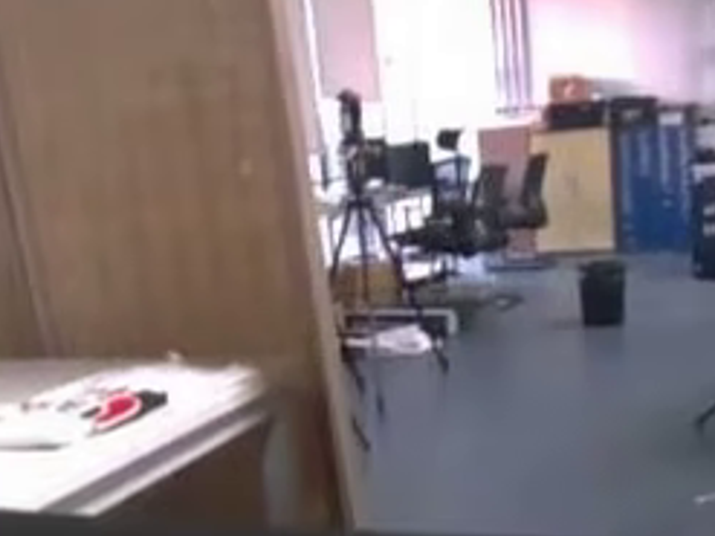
(1) In this picture, how far from the camera is the spot at pixel (10, 491), in meters?
Solution: 0.9 m.
(2) In this picture, how far from the camera is the spot at pixel (586, 407), in meters?
Solution: 3.8 m.
(3) In this picture, how far from the camera is the spot at pixel (163, 302), in meters?
Solution: 1.7 m.
